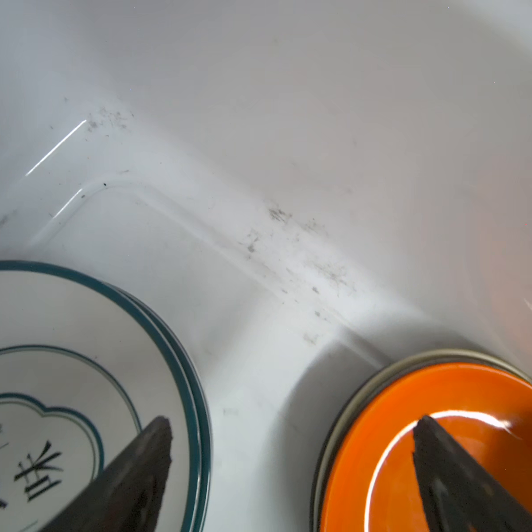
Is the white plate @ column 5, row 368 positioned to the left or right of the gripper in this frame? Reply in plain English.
Relative to the gripper, the white plate @ column 5, row 368 is on the left.
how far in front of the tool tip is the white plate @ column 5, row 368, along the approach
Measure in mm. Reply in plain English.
The white plate @ column 5, row 368 lies ahead of the gripper tips, along the gripper axis, by 48 millimetres.
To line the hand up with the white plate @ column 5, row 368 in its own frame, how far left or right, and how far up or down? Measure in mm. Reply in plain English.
In the gripper frame, pointing the fingers straight at the white plate @ column 5, row 368 calls for a shift of 137 millimetres to the left and 22 millimetres down.
